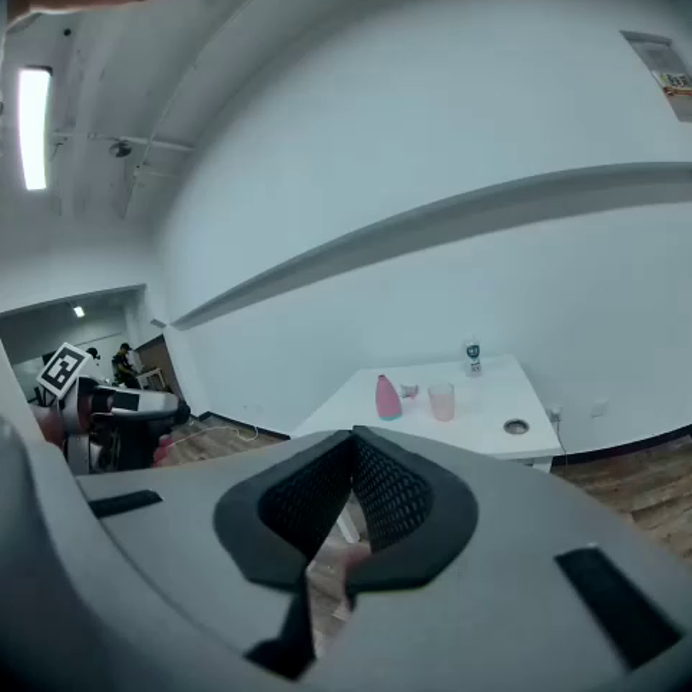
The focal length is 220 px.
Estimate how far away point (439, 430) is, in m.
0.552
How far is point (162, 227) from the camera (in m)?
2.251
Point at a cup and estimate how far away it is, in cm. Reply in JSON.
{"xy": [440, 401], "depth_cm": 56.5}
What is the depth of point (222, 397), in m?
2.407
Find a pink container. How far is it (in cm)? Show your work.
Location: (388, 399)
Opposite edges: (383, 374), (391, 419)
Apparent size = √((391 - 383)² + (419 - 374)²) = 46 px
Physical size ≈ 14.9 cm
Depth = focal length × physical size / apparent size = 220 × 14.9 / 46 = 71.3 cm
